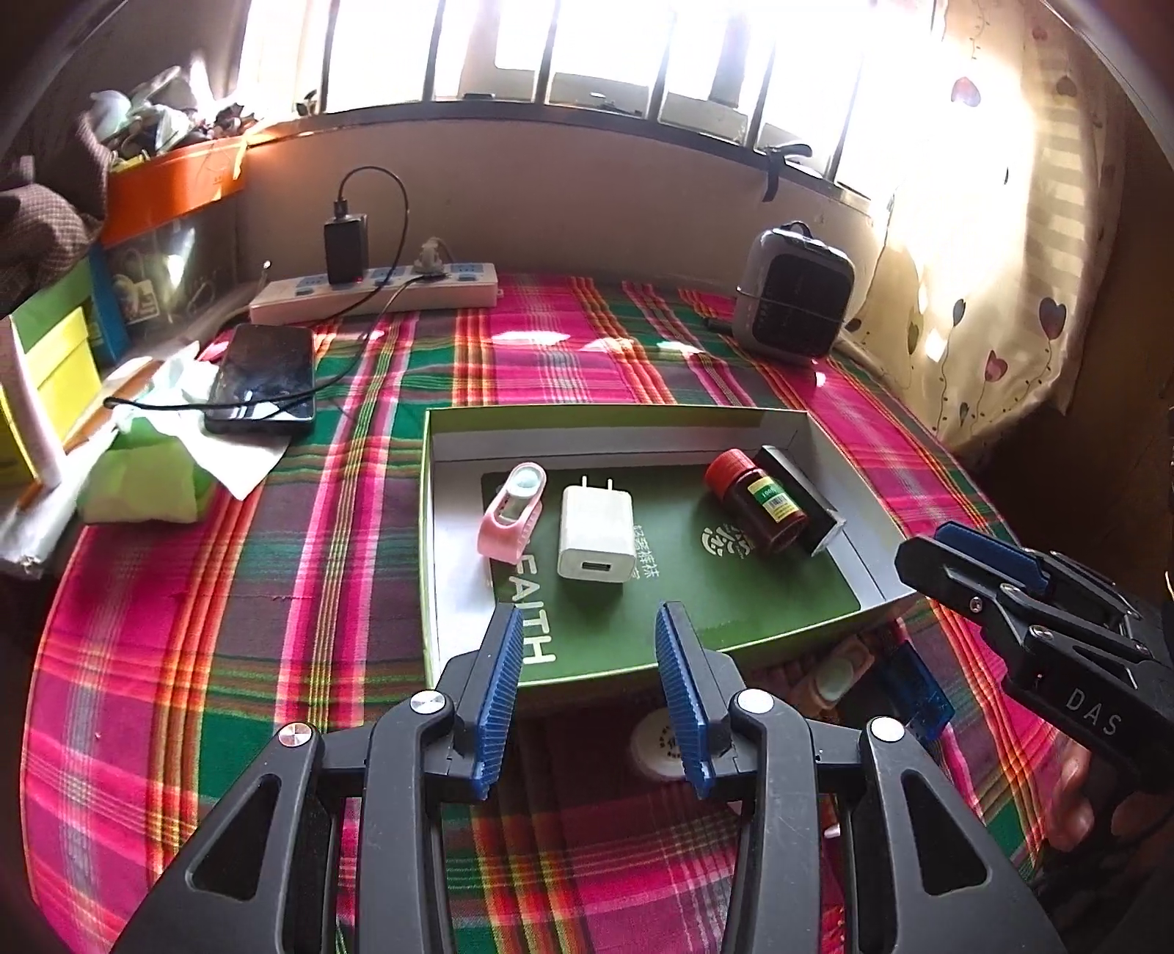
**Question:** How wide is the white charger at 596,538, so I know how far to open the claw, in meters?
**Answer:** 0.032 meters.

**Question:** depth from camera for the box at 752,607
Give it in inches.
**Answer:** 7.9 inches.

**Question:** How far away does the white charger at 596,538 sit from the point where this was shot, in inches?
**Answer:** 7.5 inches.

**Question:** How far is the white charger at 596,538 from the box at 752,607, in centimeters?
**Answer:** 8.3 centimeters.

